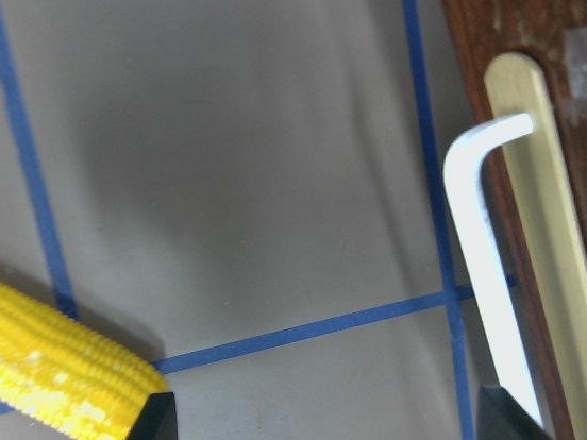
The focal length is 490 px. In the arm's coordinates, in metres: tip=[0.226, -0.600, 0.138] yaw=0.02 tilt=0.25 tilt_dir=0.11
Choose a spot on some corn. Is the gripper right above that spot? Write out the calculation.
Corn: at (59, 371)
Where the gripper would land: (244, 294)
Gap right in the image: about -0.102 m
Gap up in the image: about -0.022 m
Image right, in the arm's axes = (cos(yaw), sin(yaw)) = (cos(0.02), sin(0.02)) = (1.000, 0.020)
Image up, in the arm's axes = (-sin(yaw), cos(yaw)) = (-0.020, 1.000)
Move = gap right * image right + gap up * image up = -0.102 * (1.000, 0.020) + (-0.022) * (-0.020, 1.000) = (-0.102, -0.024) m
Goal = tip + move = (0.226, -0.600) + (-0.102, -0.024) = (0.124, -0.624) m
Length of the move = sqrt((-0.102)^2 + (-0.024)^2) = 0.105 m
Lined up (within 0.02 m)? 0.105 >= 0.02, so no
